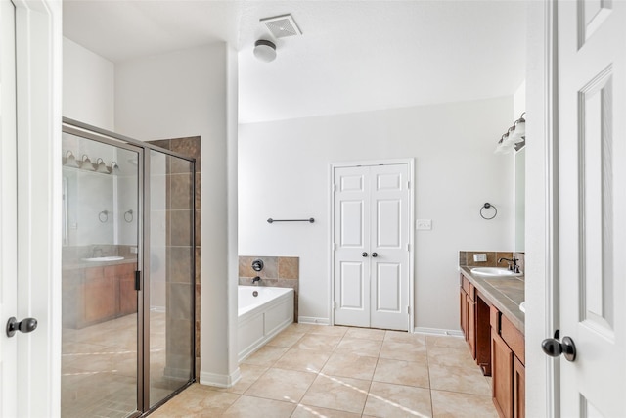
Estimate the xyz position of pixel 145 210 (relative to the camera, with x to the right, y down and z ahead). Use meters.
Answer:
(-1.13, 0.01, 2.35)

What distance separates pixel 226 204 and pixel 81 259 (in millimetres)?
1014

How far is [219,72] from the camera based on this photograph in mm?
2672

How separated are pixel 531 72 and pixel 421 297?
3233 mm

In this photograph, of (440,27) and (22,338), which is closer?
(22,338)

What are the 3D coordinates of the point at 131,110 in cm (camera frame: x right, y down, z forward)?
(-152, -83, 291)

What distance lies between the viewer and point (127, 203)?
88.0 inches

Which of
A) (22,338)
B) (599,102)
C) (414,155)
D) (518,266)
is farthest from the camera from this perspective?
(414,155)

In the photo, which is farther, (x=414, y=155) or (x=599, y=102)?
(x=414, y=155)

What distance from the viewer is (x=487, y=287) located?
8.27 feet

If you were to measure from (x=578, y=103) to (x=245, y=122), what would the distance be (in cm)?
419

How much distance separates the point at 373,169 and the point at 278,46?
6.57 feet

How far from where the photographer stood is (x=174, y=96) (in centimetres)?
279

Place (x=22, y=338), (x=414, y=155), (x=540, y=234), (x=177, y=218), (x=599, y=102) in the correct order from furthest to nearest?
1. (x=414, y=155)
2. (x=177, y=218)
3. (x=22, y=338)
4. (x=540, y=234)
5. (x=599, y=102)

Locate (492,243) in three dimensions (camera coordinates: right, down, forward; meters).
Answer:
(1.98, 0.38, 3.84)

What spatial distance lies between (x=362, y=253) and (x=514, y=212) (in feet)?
5.62

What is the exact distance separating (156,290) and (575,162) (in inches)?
95.8

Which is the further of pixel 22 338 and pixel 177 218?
pixel 177 218

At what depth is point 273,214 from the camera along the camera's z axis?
4594 millimetres

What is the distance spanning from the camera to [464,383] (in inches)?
108

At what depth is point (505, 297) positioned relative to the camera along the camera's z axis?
2.12 metres

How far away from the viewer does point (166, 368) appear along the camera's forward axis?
251 centimetres

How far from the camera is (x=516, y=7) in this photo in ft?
7.13
